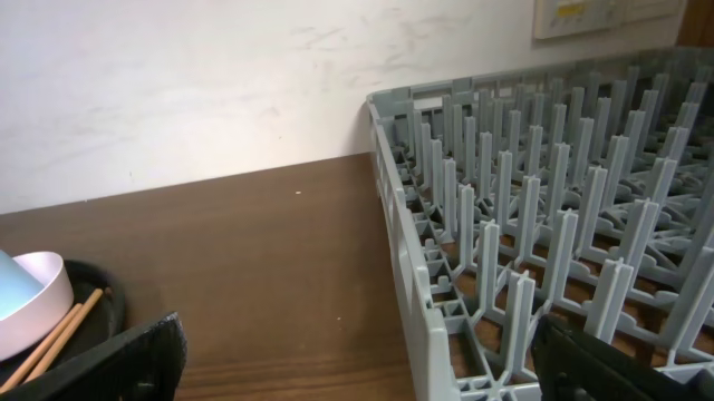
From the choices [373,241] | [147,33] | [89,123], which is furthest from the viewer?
[89,123]

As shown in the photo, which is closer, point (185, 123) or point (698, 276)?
point (698, 276)

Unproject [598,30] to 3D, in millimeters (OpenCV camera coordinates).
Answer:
(376, -259, 550)

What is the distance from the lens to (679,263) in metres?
0.299

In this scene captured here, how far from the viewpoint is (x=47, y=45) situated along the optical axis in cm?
50.4

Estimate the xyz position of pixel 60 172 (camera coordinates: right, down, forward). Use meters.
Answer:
(-0.486, -0.045, 0.595)

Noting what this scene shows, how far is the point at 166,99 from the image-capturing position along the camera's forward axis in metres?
0.550

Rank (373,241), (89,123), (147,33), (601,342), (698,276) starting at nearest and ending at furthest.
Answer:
1. (601,342)
2. (698,276)
3. (373,241)
4. (147,33)
5. (89,123)

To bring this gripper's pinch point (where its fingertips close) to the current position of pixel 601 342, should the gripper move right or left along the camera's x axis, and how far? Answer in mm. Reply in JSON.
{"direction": "right", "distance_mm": 52}

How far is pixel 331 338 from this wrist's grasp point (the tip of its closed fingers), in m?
0.219

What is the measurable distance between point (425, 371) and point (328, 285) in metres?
0.175

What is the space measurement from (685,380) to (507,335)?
110 mm

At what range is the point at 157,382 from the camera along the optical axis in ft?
0.274

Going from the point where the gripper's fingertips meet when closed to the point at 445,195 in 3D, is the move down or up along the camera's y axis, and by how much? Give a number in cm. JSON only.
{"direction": "up", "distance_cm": 3.8}

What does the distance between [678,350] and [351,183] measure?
1.264ft

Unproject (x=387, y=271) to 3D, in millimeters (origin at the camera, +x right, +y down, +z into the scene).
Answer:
(33, 71, 357)

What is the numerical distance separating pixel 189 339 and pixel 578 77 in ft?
2.012

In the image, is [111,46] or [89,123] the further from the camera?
[89,123]

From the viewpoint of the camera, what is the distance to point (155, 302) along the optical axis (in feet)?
1.212

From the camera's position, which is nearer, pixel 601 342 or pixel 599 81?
pixel 601 342

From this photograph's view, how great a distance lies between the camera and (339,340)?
0.966ft

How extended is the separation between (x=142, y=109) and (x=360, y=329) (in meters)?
0.486

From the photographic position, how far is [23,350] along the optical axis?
0.323 m

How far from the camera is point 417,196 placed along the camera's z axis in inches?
17.08

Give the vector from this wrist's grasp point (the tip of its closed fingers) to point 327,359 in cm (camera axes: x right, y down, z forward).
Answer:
(-2.0, 9.0, 18.6)

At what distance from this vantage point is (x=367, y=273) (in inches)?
14.12

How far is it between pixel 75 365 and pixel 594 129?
53.1cm
